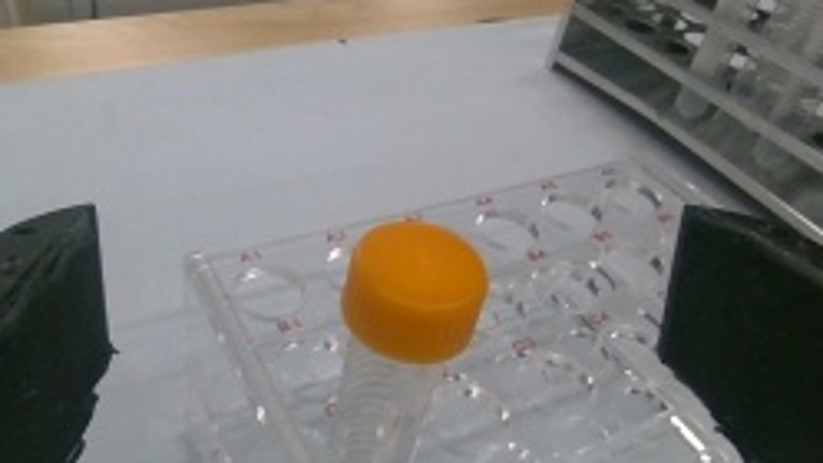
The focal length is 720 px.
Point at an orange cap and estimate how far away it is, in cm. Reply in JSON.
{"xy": [414, 282], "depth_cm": 10.5}
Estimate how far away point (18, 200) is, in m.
0.290
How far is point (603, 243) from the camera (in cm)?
19.9
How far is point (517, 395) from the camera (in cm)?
15.6
